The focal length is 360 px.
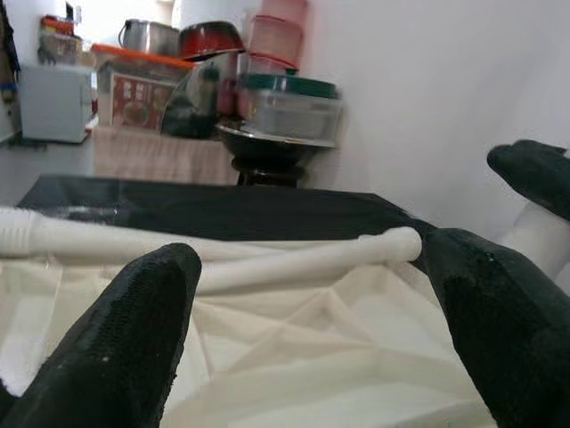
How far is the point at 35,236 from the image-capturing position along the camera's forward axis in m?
0.34

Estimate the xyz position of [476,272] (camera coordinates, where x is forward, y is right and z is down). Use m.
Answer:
(0.076, 0.039, 0.012)

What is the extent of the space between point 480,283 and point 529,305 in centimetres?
1.1

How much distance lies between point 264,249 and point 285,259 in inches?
1.77

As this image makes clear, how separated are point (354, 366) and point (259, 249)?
0.20m

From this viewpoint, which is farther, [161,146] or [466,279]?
[161,146]

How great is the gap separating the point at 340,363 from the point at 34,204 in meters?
0.51

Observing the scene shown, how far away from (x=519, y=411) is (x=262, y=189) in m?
0.81

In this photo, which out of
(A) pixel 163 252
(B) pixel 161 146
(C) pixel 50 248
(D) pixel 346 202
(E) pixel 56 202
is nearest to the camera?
(A) pixel 163 252

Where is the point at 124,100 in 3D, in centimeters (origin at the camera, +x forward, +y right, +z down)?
(122.2, -56.0, -38.1)

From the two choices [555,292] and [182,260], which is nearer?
[555,292]

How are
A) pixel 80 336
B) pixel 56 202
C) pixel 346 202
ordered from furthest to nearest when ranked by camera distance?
pixel 346 202 → pixel 56 202 → pixel 80 336

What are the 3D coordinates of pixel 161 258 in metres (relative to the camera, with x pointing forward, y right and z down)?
(0.085, -0.030, 0.011)

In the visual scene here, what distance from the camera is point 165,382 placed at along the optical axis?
75 mm

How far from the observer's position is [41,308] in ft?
1.01

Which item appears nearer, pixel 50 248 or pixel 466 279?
pixel 466 279

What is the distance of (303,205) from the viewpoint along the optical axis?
32.12 inches

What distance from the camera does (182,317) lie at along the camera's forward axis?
0.09 metres

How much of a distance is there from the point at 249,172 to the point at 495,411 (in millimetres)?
1097

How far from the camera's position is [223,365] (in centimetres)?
27.4

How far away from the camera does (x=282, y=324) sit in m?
0.33

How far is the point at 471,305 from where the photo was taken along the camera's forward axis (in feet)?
0.25

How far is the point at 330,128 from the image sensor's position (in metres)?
1.14
